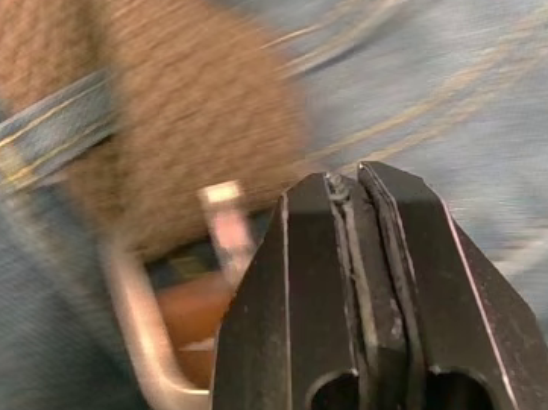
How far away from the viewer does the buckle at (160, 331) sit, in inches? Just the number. 4.0
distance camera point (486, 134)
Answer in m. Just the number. 0.137
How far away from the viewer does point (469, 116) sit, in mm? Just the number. 139
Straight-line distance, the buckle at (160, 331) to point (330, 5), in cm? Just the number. 9.5
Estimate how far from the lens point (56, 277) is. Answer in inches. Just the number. 5.1
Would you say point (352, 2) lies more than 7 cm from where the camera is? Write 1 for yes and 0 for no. 1
